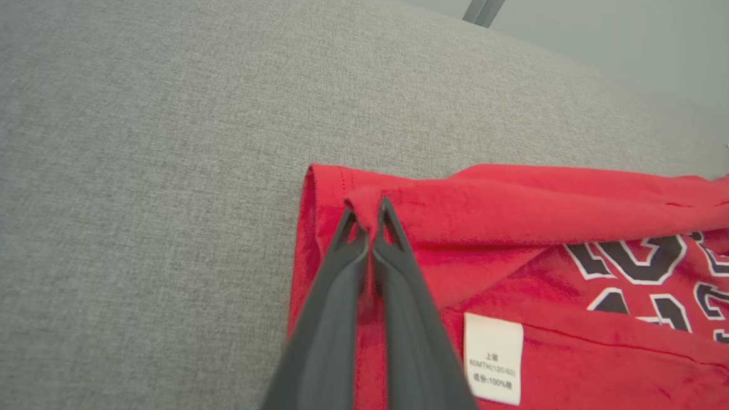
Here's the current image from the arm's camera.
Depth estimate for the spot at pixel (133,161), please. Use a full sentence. The distance from the camera to the spot at pixel (133,161) is 12.8 cm.
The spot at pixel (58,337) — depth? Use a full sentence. The spot at pixel (58,337) lies at roughly 9.5 cm from the camera.
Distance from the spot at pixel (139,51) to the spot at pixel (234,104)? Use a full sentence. The real-world distance between the spot at pixel (234,104) and the spot at pixel (139,51) is approximately 6.5 cm.
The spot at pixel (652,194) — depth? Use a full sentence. The estimated depth of the spot at pixel (652,194) from the camera is 19.3 cm.
